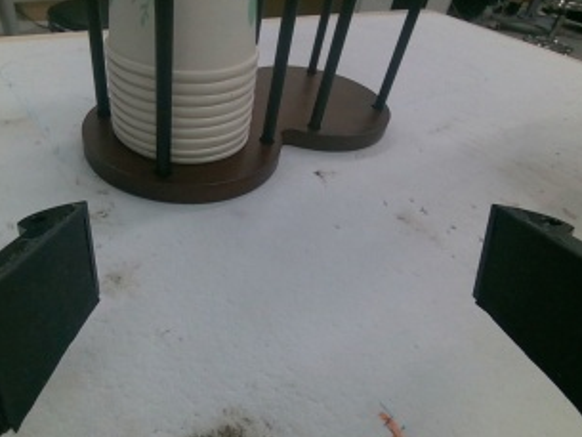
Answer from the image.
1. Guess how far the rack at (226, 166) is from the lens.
8.0in
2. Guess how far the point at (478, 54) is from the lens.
19.4in
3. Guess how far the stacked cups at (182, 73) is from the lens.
6.6in
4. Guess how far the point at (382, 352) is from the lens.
5.9in
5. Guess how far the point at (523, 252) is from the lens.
3.5in
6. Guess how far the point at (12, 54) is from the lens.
11.0in
